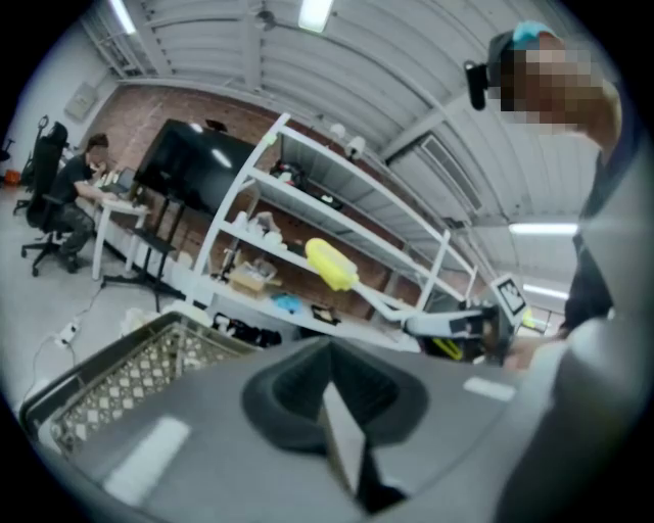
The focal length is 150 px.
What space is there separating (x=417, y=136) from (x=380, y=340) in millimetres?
2111

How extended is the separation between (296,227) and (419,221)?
1.228 metres

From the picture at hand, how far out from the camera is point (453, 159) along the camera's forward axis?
116.5 centimetres

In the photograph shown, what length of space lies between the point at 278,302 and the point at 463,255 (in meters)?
3.363

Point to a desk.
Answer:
(124, 205)

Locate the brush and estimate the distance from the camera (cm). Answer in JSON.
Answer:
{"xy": [332, 265], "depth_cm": 21.0}

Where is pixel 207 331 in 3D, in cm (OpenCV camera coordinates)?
(-44.2, 25.5, 45.0)

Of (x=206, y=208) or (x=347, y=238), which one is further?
(x=347, y=238)

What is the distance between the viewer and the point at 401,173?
65.54 inches

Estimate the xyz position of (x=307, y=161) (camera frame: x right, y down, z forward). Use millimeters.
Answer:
(-199, -915, 1251)

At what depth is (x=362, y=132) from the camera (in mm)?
1638

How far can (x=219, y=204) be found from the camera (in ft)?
3.317

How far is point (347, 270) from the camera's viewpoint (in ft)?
0.686

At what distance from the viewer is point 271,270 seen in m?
1.290

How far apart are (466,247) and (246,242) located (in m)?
3.412

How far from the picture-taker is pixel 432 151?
1223 mm

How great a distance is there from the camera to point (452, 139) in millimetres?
1098

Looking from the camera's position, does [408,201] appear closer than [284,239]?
No
